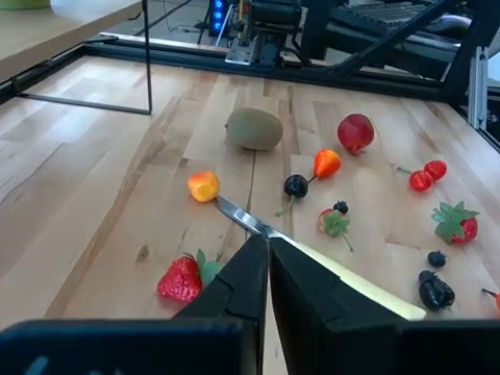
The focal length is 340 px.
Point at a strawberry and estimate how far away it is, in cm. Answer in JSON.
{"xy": [457, 222], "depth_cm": 32.0}
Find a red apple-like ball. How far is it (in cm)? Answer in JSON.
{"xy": [355, 126], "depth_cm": 43.8}
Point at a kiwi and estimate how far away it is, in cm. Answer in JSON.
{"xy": [253, 128], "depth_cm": 41.0}
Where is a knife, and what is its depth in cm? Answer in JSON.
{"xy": [232, 208], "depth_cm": 33.3}
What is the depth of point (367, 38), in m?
0.787
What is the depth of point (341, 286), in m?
0.071
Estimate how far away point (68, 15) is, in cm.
30.1
